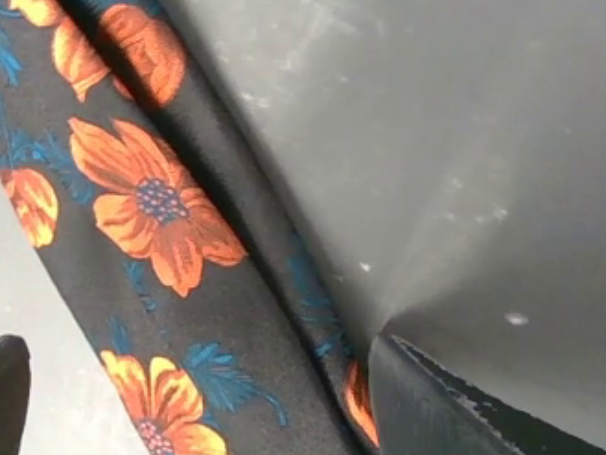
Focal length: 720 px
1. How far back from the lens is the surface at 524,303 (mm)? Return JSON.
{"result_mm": 138}
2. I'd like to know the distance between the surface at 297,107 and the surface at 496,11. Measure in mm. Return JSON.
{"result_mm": 41}
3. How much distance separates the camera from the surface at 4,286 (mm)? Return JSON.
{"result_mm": 206}
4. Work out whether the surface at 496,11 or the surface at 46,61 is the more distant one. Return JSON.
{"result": "surface at 46,61"}
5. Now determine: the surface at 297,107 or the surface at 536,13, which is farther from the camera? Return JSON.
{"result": "surface at 297,107"}
